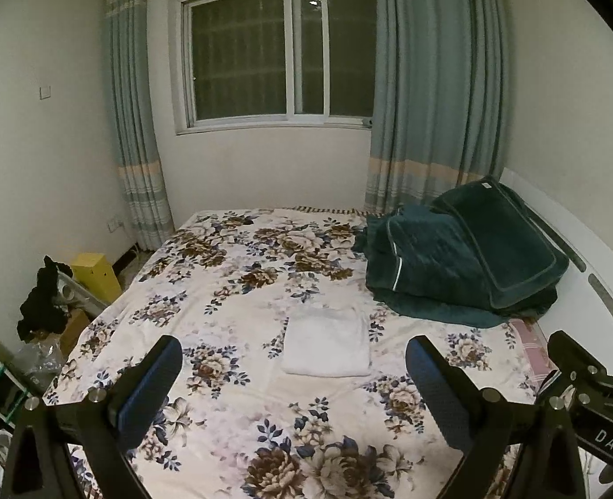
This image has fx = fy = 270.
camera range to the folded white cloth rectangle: 78cm
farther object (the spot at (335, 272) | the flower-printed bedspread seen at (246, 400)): the spot at (335, 272)
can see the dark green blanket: yes
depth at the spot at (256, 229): 134cm
